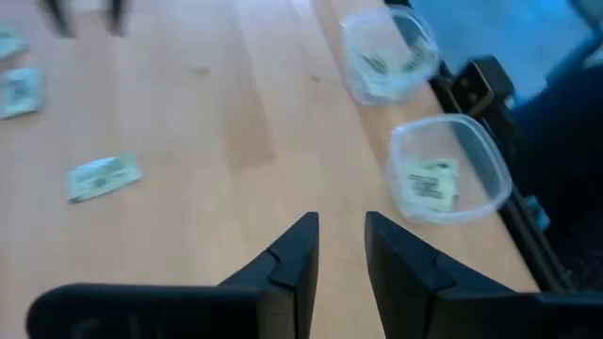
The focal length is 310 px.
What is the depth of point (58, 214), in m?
0.262
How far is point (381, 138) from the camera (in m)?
0.311
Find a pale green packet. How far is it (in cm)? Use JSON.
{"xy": [107, 173], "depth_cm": 27.9}
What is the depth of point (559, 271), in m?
0.266
